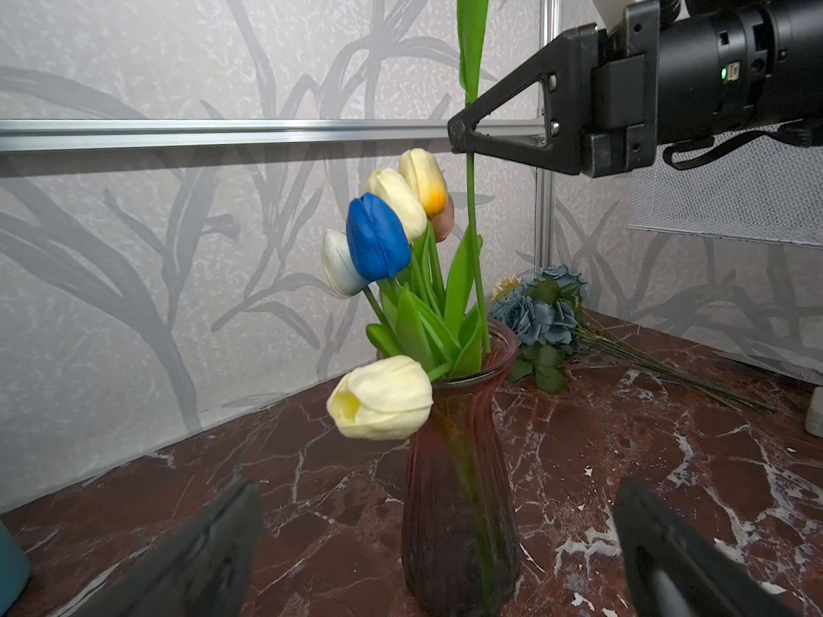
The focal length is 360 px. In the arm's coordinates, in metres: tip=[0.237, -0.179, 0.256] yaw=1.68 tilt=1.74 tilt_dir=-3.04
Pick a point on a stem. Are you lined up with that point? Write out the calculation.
Stem: at (475, 251)
Where the gripper would land if lowered straight down: below the image
Gap right in the image ≈ 0.029 m
Gap up in the image ≈ 0.170 m
Image right, in the arm's axes = (cos(yaw), sin(yaw)) = (cos(1.68), sin(1.68)) = (-0.109, 0.994)
Image up, in the arm's axes = (-sin(yaw), cos(yaw)) = (-0.994, -0.109)
Move = gap right · image right + gap up · image up = 0.029 · (-0.109, 0.994) + 0.170 · (-0.994, -0.109) = (-0.172, 0.010) m
Goal = tip + move = (0.237, -0.179) + (-0.172, 0.010) = (0.065, -0.169) m
Distance to move = √((-0.172)² + 0.010²) = 0.172 m
Lined up (within 0.02 m)? 0.172 ≥ 0.02, so no
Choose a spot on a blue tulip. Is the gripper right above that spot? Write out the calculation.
Blue tulip: at (378, 244)
Where the gripper would land if lowered straight down: below the image
Gap right in the image ≈ -0.027 m
Gap up in the image ≈ 0.107 m
Image right, in the arm's axes = (cos(yaw), sin(yaw)) = (cos(1.68), sin(1.68)) = (-0.109, 0.994)
Image up, in the arm's axes = (-sin(yaw), cos(yaw)) = (-0.994, -0.109)
Move = gap right · image right + gap up · image up = -0.027 · (-0.109, 0.994) + 0.107 · (-0.994, -0.109) = (-0.103, -0.039) m
Goal = tip + move = (0.237, -0.179) + (-0.103, -0.039) = (0.134, -0.218) m
Distance to move = √((-0.103)² + (-0.039)²) = 0.110 m
Lined up (within 0.02 m)? 0.110 ≥ 0.02, so no
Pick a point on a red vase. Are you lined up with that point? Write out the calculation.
Red vase: at (461, 546)
Where the gripper would land if lowered straight down: below the image
Gap right in the image ≈ 0.006 m
Gap up in the image ≈ 0.126 m
Image right, in the arm's axes = (cos(yaw), sin(yaw)) = (cos(1.68), sin(1.68)) = (-0.109, 0.994)
Image up, in the arm's axes = (-sin(yaw), cos(yaw)) = (-0.994, -0.109)
Move = gap right · image right + gap up · image up = 0.006 · (-0.109, 0.994) + 0.126 · (-0.994, -0.109) = (-0.126, -0.008) m
Goal = tip + move = (0.237, -0.179) + (-0.126, -0.008) = (0.111, -0.187) m
Distance to move = √((-0.126)² + (-0.008)²) = 0.126 m
Lined up (within 0.02 m)? 0.126 ≥ 0.02, so no
